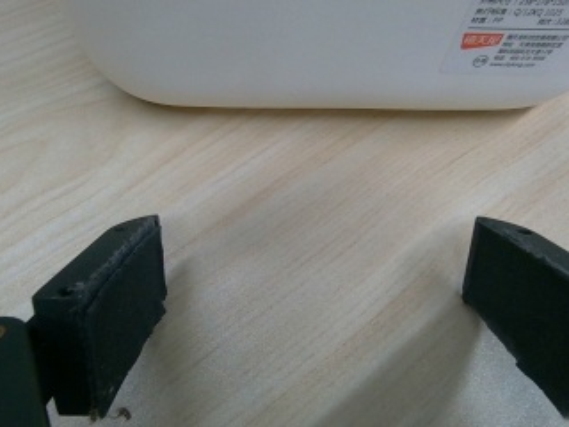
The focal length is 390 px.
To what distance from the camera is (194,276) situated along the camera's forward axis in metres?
0.13

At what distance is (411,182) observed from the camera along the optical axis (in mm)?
153

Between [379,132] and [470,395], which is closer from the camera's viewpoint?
[470,395]

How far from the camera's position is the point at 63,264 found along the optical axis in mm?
134

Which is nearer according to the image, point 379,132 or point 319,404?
point 319,404

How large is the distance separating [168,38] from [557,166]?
6.22 inches

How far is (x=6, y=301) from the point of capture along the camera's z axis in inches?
5.01

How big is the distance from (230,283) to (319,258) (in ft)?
0.11

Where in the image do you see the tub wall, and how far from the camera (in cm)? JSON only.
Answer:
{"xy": [304, 54], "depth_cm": 13.1}

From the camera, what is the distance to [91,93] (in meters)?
0.17

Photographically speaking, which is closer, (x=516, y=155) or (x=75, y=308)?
(x=75, y=308)

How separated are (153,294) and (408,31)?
110 mm

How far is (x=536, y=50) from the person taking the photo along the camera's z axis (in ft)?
0.43

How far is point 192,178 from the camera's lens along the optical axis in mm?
151

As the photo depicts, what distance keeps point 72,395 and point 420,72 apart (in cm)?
13.9

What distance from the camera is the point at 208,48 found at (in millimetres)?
129

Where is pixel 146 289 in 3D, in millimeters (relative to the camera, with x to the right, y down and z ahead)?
(-31, 17, 87)

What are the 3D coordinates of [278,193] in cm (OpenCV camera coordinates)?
(-0.2, -0.8, 14.9)
